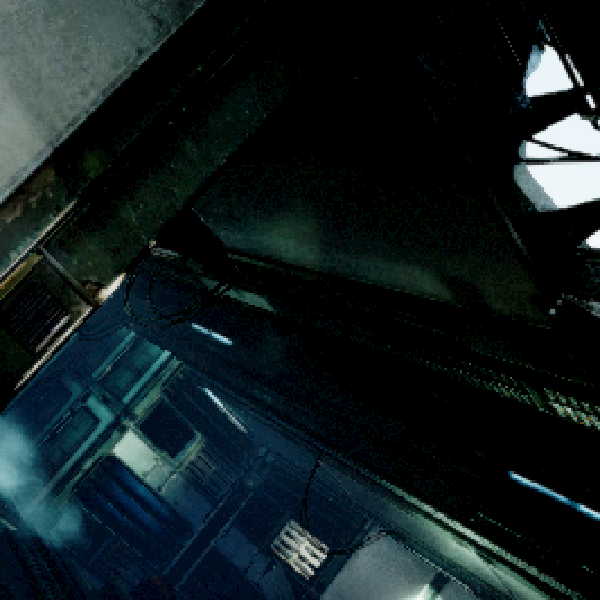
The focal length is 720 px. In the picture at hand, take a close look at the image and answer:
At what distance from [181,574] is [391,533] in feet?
17.0

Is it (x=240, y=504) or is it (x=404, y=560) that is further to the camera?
(x=240, y=504)

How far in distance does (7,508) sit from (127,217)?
12871mm

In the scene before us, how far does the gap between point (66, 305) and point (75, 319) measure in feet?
0.19

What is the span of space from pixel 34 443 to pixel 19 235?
14.8 m

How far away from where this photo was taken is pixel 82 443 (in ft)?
48.1

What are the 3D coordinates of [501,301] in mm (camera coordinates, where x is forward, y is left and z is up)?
(4380, -1095, 10)

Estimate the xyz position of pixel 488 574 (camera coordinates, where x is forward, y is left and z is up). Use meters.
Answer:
(10.86, -2.44, -3.71)

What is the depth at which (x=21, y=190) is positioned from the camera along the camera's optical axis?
2.12 metres

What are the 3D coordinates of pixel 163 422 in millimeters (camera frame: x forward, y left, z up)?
(15265, 2978, -2587)

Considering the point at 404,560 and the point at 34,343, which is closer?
the point at 34,343

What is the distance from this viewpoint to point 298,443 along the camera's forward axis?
42.3 ft

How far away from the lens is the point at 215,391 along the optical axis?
15.0 metres

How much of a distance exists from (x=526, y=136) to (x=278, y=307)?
4357mm

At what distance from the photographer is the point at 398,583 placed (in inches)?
521

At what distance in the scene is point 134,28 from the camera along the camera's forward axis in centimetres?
224

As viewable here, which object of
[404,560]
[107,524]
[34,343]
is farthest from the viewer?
[107,524]

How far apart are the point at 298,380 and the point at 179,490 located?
224 inches

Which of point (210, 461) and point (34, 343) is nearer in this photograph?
point (34, 343)

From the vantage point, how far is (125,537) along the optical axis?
15292 millimetres

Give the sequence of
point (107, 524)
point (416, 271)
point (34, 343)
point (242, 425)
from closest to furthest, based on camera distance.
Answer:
point (34, 343)
point (416, 271)
point (107, 524)
point (242, 425)

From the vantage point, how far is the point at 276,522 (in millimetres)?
15466

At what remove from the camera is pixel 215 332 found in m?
12.8
